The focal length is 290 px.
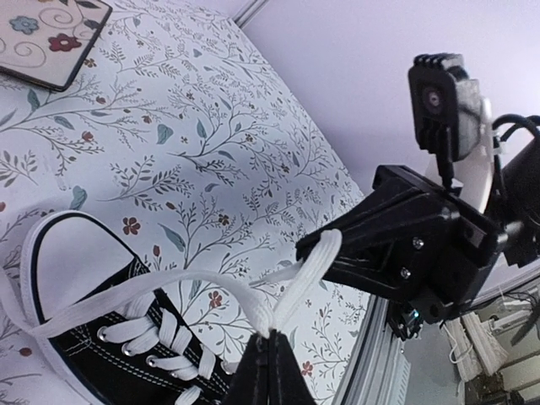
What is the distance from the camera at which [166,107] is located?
1.047 ft

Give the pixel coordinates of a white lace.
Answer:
(256, 308)

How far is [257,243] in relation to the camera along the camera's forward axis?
1.046 feet

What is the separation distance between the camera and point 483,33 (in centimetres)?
44.6

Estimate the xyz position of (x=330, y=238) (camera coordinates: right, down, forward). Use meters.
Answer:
(0.029, 0.019, 0.131)

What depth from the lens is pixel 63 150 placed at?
0.198m

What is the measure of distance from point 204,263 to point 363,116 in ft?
1.801

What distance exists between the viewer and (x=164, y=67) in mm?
354

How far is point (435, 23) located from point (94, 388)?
2.607 feet

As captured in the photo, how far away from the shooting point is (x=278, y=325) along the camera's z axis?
0.093m

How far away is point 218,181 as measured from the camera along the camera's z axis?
32.1cm

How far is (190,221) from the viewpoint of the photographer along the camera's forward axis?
0.870 feet

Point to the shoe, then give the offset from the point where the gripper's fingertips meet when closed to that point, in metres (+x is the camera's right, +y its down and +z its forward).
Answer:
(93, 345), offset (-0.096, 0.029, 0.031)

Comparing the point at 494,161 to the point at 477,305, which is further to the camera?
the point at 477,305

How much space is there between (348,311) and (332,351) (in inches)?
3.10

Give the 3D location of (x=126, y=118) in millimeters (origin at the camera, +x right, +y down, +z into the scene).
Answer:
(-145, -82, 265)

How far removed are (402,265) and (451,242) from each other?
0.032 meters

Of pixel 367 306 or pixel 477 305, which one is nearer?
pixel 367 306
